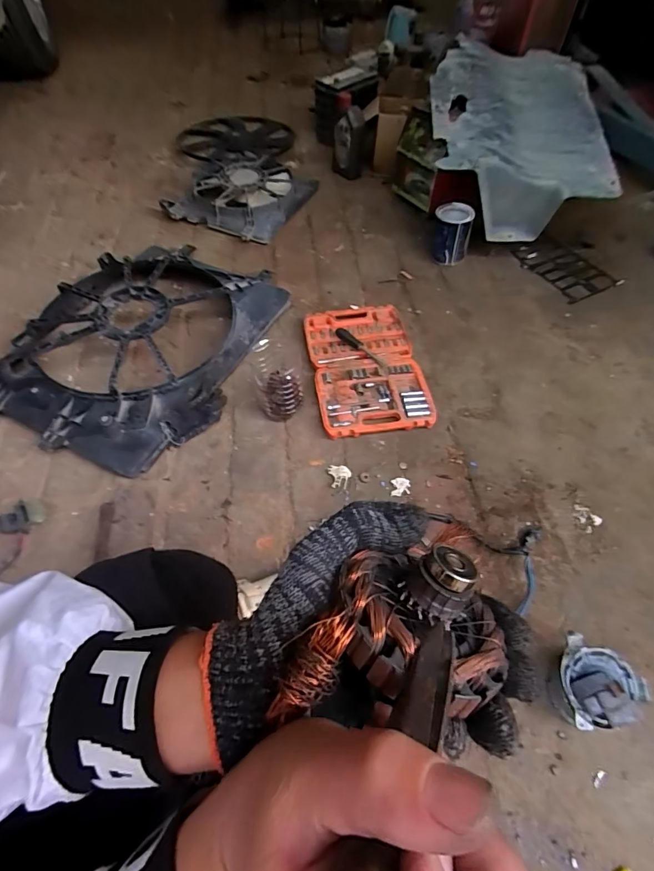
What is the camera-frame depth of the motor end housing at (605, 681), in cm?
64.0
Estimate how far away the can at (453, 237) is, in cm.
126.3
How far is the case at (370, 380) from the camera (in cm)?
103.6
